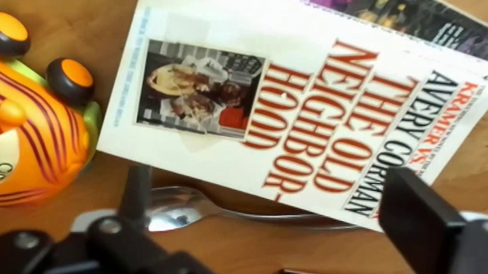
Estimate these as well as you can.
Prompt: What's the distance to the white book near 278,98 from the camera position?
(A) 0.060 m
(B) 0.121 m
(C) 0.245 m
Response: (C)

Prompt: the depth at the spoon near 179,205?
(A) 0.327 m
(B) 0.219 m
(C) 0.487 m
Response: (A)

Prompt: Sanity check: how long is the white book near 278,98 really?
(A) 0.178 m
(B) 0.120 m
Response: (A)

